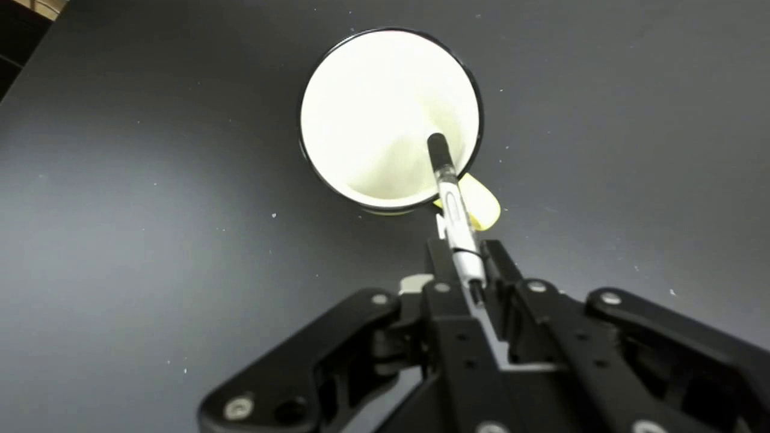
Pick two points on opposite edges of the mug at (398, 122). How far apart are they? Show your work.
Real size ≈ 9.0 cm
Edge pixels: (299, 107), (481, 135)
Size in pixels = √((481 - 299)² + (135 - 107)²) = 184 px
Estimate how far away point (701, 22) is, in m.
0.319
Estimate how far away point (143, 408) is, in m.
0.296
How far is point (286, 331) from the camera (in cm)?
30.0
